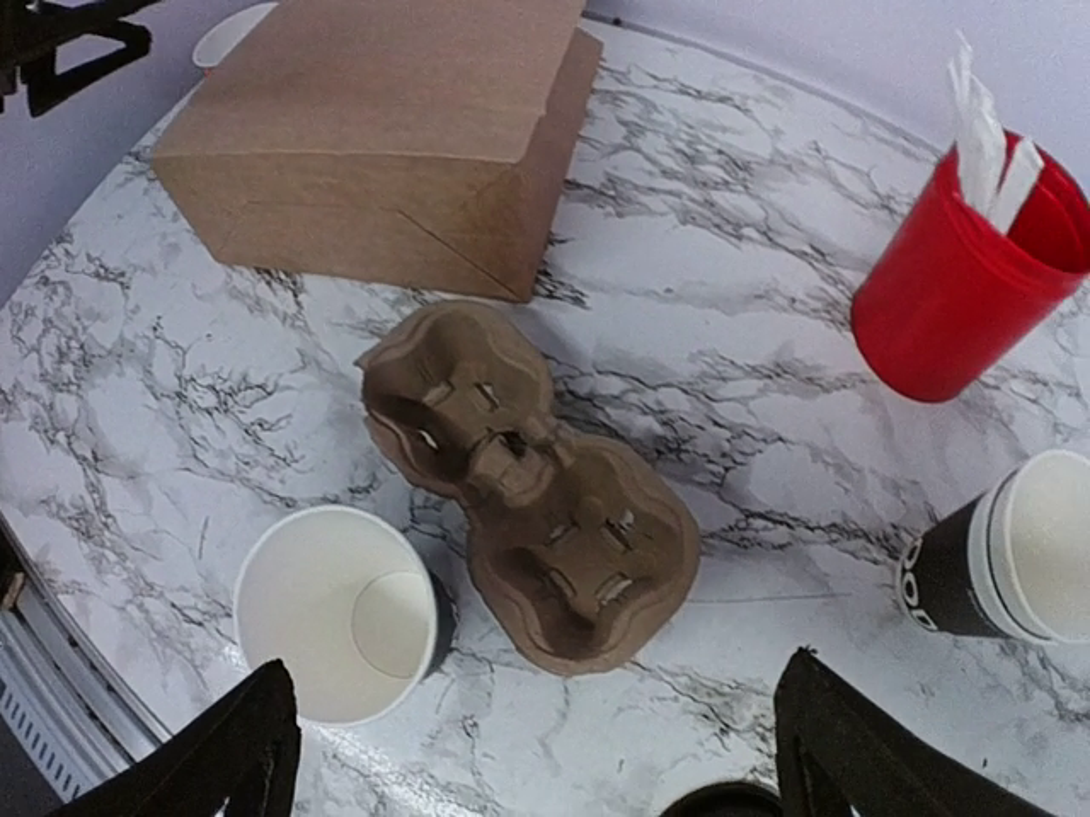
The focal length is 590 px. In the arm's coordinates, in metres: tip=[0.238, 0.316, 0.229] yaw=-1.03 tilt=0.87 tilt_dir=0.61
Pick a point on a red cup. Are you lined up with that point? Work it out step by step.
Red cup: pixel (963, 288)
Where the gripper would land, going straight down: (565, 668)
Error right in the image ≈ 0.214 m
Error up in the image ≈ 0.160 m
Image right, in the arm's axes = (cos(yaw), sin(yaw)) = (cos(-1.03), sin(-1.03)) = (0.515, -0.857)
Image up, in the arm's axes = (-sin(yaw), cos(yaw)) = (0.857, 0.515)
Move = error right · image right + error up · image up = 0.214 · (0.515, -0.857) + 0.160 · (0.857, 0.515) = (0.247, -0.101) m
New position = tip + move = (0.238, 0.316) + (0.247, -0.101) = (0.485, 0.215) m
Length of the move = √(0.247² + (-0.101)²) = 0.267 m
Lined up (within 0.02 m)? 0.267 ≥ 0.02, so no
